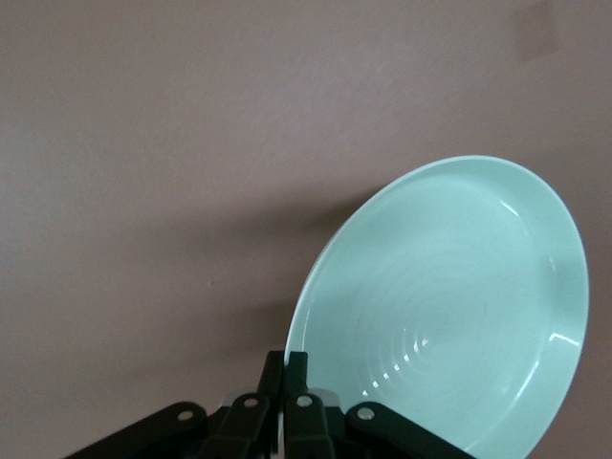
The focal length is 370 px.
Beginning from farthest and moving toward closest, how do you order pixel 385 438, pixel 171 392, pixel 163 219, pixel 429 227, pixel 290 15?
pixel 171 392 → pixel 163 219 → pixel 290 15 → pixel 429 227 → pixel 385 438

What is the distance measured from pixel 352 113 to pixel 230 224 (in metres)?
0.104

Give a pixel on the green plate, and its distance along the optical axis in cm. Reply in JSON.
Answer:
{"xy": [449, 306], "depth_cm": 16.1}

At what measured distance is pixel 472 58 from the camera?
0.220 meters

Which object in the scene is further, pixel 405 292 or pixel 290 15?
pixel 290 15

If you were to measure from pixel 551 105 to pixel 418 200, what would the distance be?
0.472ft

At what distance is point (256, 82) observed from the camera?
226 millimetres

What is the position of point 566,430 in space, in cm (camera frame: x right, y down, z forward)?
(18.5, 14.2, 26.5)

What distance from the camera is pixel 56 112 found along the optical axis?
233 millimetres

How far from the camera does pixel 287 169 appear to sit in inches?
9.27

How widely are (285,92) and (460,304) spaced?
6.17 inches

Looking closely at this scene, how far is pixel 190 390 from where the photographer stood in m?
0.268

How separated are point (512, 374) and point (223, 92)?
22.2 cm

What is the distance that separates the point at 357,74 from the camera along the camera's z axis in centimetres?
22.3

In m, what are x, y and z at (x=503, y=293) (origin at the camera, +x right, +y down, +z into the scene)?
(0.087, 0.027, 0.165)

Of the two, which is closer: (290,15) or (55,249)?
(290,15)

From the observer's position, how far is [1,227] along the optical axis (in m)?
0.249

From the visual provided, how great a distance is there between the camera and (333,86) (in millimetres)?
225
